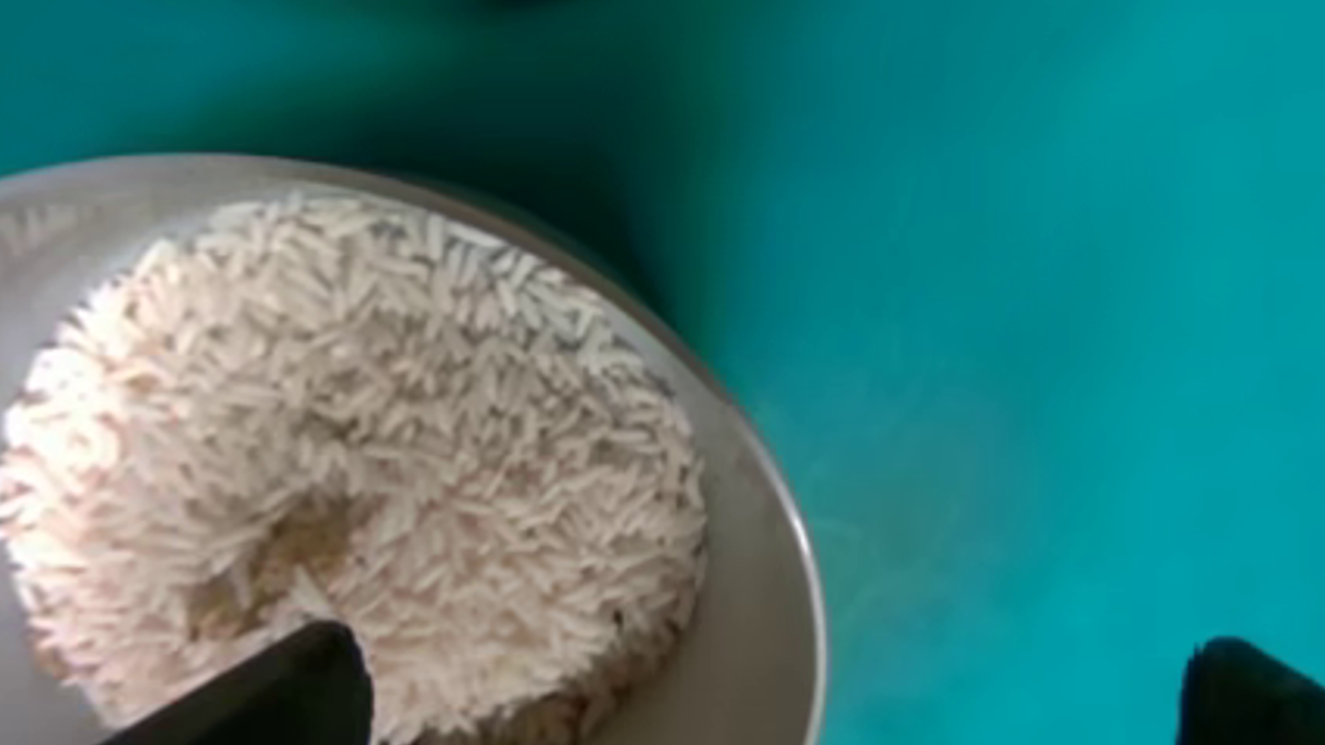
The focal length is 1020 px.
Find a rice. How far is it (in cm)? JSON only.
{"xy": [344, 425], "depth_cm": 13.6}
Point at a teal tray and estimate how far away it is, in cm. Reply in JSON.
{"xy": [1077, 132], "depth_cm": 15.0}
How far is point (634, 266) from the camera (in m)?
0.15
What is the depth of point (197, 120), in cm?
13.4
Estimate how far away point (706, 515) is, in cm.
15.0
